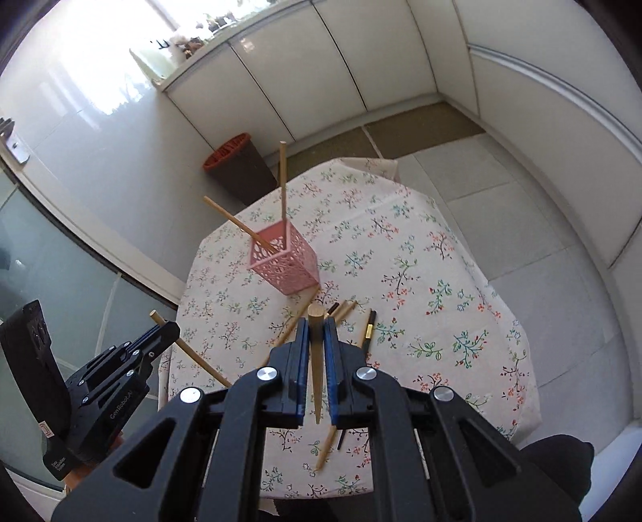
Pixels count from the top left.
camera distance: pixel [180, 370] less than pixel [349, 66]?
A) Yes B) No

A

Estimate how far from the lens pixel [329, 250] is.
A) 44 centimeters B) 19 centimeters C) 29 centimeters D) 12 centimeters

A

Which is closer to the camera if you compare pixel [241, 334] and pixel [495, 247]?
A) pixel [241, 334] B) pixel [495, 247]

A

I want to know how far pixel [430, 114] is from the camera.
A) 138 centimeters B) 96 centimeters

B

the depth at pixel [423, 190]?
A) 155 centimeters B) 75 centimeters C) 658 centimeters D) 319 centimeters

B

